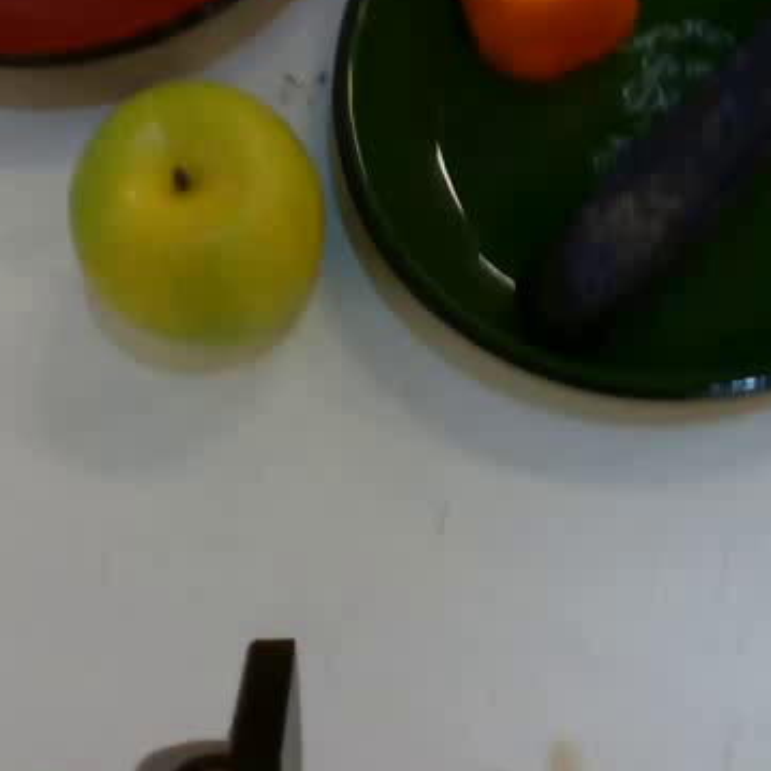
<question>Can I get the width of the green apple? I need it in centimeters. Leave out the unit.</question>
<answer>8.0</answer>
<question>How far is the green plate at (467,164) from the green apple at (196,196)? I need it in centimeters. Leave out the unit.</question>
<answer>10.4</answer>
